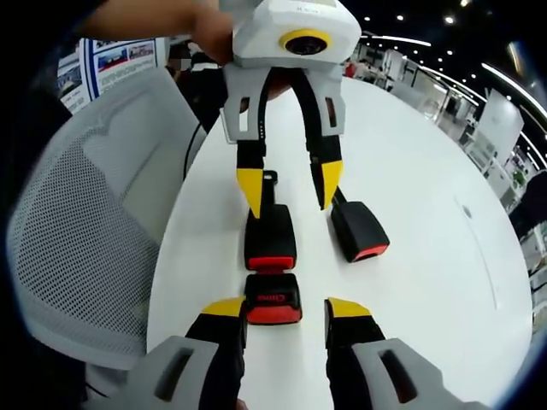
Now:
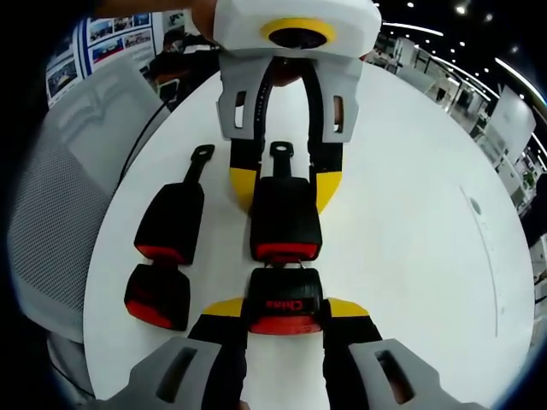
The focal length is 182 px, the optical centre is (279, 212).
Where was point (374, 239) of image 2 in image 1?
[404, 241]
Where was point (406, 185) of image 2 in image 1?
[417, 201]
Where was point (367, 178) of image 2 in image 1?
[392, 198]
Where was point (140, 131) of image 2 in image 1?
[184, 149]
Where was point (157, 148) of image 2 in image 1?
[210, 168]
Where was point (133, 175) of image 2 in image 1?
[191, 193]
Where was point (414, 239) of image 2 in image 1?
[427, 239]
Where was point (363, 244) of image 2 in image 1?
[398, 244]
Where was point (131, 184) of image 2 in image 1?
[192, 202]
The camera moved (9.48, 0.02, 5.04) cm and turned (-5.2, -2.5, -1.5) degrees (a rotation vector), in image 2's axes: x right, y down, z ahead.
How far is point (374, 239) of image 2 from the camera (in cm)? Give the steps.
Same point in image 1: (404, 241)
Lens distortion: too large to triangulate
Depth ≈ 16.1 cm
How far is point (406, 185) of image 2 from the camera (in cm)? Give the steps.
Same point in image 1: (417, 201)
Lens distortion: too large to triangulate
Depth ≈ 20.5 cm
